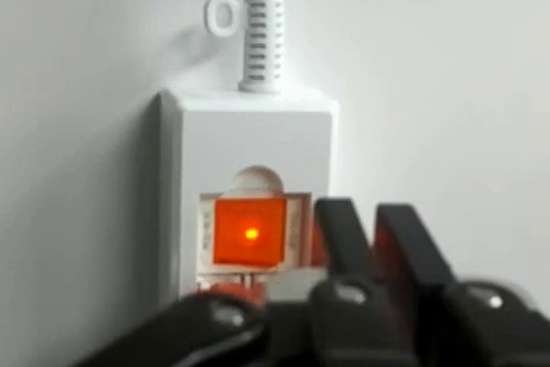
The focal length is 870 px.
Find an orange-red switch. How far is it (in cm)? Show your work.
Pixel: (248, 217)
Opposite edges: (213, 232), (285, 232)
Span in the image = 285 − 213 = 72 px
Actual span ≈ 2.0 cm
Depth = focal length × actual span ÷ span in the image = 870 × 2.0 ÷ 72 = 24.2 cm
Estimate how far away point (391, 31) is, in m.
0.282
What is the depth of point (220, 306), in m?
0.120
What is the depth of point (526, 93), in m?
0.296
